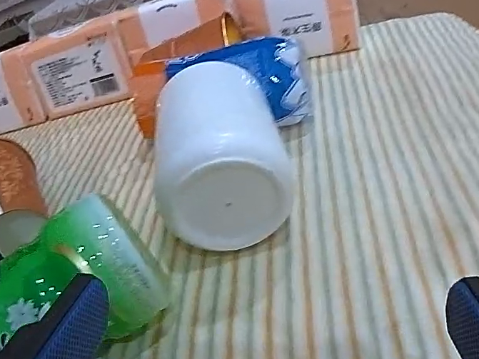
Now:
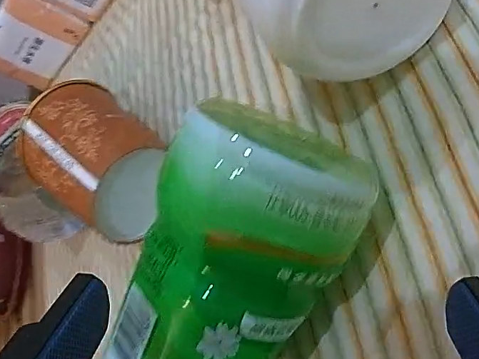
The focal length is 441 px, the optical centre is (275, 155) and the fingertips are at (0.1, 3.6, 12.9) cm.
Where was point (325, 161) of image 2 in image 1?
[152, 269]
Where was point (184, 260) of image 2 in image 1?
[37, 255]
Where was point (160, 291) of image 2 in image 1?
[10, 267]
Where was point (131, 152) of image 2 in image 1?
[32, 211]
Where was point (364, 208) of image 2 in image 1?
[159, 304]
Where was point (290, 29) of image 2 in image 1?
[169, 194]
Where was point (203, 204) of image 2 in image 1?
[71, 235]
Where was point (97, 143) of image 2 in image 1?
[15, 191]
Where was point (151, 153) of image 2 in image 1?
[42, 219]
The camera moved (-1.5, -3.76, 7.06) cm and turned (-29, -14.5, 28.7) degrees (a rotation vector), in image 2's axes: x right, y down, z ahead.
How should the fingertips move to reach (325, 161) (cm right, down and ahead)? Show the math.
In image 1: (152, 269)
Lens distortion: too large to triangulate
Depth by eye ≈ 12.6 cm
Right of the camera = (x − centre x) × depth ÷ focal length = (325 − 275) × 12.6 ÷ 441 = 1.4 cm
Down from the camera = (y − centre y) × depth ÷ focal length = (161 − 155) × 12.6 ÷ 441 = 0.2 cm
Offset = (right, down, depth) − fingertips = (1.4, 0.2, 12.6) − (0.1, 3.6, 12.9) = (1.3, -3.4, -0.3) cm
If I closed now, would that point be between the fingertips? no
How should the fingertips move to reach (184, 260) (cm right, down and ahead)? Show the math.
In image 1: (37, 255)
Lens distortion: too large to triangulate
Depth by eye ≈ 11.9 cm
Right of the camera = (x − centre x) × depth ÷ focal length = (184 − 275) × 11.9 ÷ 441 = -2.5 cm
Down from the camera = (y − centre y) × depth ÷ focal length = (260 − 155) × 11.9 ÷ 441 = 2.8 cm
Offset = (right, down, depth) − fingertips = (-2.5, 2.8, 11.9) − (0.1, 3.6, 12.9) = (-2.6, -0.8, -1.0) cm
If I closed now, would that point be between the fingertips? maybe
